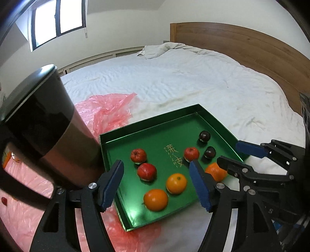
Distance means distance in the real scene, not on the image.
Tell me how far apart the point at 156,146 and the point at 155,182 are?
90 mm

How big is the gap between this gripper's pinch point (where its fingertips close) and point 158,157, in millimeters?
125

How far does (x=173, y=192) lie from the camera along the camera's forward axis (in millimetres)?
180

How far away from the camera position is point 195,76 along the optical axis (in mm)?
572

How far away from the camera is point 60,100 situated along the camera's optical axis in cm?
11.0

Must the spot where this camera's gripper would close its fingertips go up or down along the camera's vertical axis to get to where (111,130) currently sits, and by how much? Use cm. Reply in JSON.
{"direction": "up", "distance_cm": 3.4}

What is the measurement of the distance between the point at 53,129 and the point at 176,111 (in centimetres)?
29.3

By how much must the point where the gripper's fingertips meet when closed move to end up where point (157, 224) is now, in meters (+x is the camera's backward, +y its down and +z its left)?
(-0.016, 0.114, -0.004)

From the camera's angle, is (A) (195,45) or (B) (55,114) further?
(A) (195,45)

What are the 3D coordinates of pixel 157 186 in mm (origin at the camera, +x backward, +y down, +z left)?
(-206, 105, -4)

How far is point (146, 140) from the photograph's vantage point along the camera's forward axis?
288mm

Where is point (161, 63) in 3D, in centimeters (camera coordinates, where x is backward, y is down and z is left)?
(-77.7, -49.4, -4.2)

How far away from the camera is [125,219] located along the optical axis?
15.0cm

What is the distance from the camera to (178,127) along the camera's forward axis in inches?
12.52

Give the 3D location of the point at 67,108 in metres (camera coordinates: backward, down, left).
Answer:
(-0.129, -0.031, 0.120)

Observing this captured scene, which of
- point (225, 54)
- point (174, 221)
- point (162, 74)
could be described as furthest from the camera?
point (225, 54)

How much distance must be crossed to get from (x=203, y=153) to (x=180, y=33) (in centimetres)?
156.9

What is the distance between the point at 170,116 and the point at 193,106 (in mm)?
83

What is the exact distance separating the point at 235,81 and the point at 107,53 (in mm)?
1736

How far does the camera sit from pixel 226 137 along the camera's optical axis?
0.273 meters

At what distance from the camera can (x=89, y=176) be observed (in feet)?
0.611

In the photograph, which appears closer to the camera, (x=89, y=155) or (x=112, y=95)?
(x=89, y=155)

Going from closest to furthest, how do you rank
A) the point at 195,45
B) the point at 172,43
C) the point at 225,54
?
the point at 225,54, the point at 172,43, the point at 195,45

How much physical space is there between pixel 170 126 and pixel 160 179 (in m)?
0.154

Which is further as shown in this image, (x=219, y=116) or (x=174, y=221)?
(x=219, y=116)

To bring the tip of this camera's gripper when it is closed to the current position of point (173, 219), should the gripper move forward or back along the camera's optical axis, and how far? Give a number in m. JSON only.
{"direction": "forward", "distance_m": 0.024}

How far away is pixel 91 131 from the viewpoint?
0.950 ft
